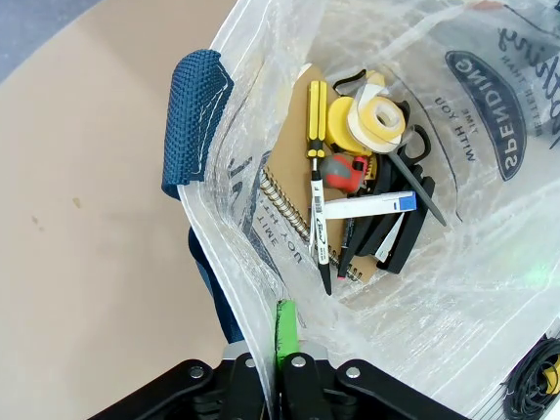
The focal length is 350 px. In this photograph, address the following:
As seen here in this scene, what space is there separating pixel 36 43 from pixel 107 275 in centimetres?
131.8

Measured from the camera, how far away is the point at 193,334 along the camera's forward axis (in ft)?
1.20

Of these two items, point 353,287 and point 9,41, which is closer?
point 353,287

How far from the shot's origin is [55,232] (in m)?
0.33

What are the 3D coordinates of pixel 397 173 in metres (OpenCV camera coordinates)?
(0.122, -0.038, 0.355)

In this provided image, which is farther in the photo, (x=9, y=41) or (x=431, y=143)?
(x=9, y=41)

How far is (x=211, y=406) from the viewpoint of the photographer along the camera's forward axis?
0.10 m

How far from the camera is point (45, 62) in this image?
32.4 cm

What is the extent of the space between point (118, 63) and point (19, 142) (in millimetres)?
147

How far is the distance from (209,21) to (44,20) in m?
1.29

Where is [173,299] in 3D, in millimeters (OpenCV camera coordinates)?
(-115, 96, 362)

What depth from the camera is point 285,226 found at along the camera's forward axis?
340 mm

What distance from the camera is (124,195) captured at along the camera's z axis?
34.9 cm

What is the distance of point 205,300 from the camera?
0.37 metres

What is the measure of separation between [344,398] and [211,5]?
406 millimetres

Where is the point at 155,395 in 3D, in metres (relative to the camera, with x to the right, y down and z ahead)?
(-0.036, 0.053, 0.087)

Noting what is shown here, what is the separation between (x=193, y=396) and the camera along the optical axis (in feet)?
0.30

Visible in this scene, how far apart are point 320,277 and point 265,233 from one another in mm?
82

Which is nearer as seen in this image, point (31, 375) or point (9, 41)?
point (31, 375)

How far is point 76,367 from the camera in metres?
0.34
